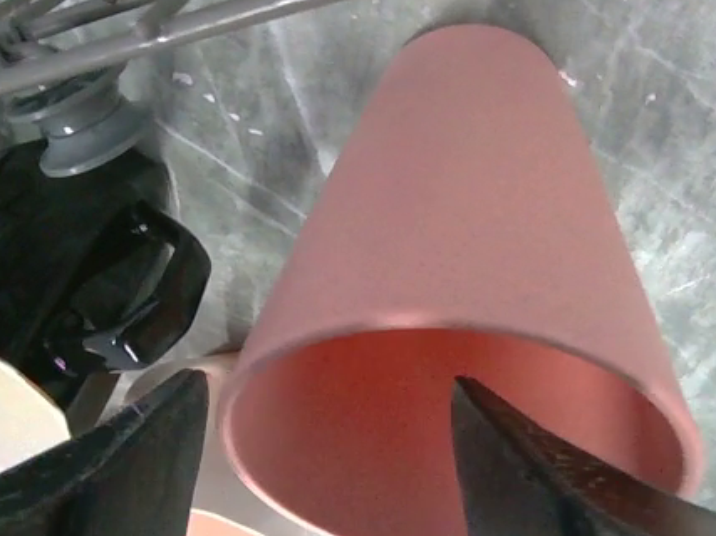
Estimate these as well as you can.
**Question:** Find which of the spot at <51, 352> and the spot at <654, 242> lies farther from the camera.
**Answer:** The spot at <654, 242>.

**Question:** Find which of the spot at <639, 325> and the spot at <493, 119> lies farther from the camera.
**Answer:** The spot at <493, 119>.

**Question:** Find which of the spot at <535, 505> and the spot at <339, 237> lies farther from the camera.
**Answer:** The spot at <339, 237>.

**Question:** For the log: distance between the spot at <493, 119> and the spot at <654, 242> (millimeters)?
**Answer:** 118 millimeters.

**Question:** What's the distance from my viewpoint to the spot at <408, 384> (millimeters)?
**Answer:** 176 millimeters.

